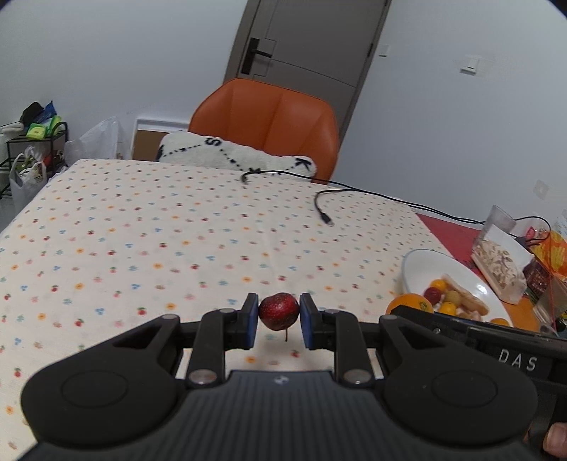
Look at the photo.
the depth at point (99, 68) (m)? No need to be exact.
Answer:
1.04 m
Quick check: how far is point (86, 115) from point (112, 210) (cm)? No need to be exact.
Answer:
155 cm
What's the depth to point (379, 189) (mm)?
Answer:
1370 mm
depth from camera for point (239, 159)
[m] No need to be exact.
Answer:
0.73 m
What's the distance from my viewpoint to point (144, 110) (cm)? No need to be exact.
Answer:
130 cm
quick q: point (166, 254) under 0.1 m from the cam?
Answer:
no
